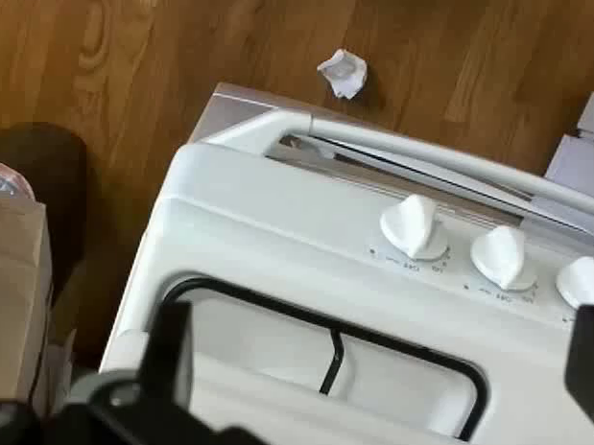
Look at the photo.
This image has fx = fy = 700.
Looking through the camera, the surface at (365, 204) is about 548 millimetres away.
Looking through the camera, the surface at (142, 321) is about 458 millimetres away.
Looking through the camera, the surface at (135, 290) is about 459 millimetres away.
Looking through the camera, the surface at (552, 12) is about 1460 millimetres away.
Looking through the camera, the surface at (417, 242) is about 507 millimetres away.
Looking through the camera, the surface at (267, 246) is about 467 millimetres away.
